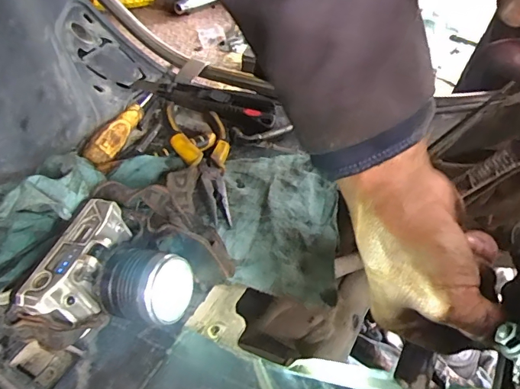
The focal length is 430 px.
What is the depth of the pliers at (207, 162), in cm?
38.2
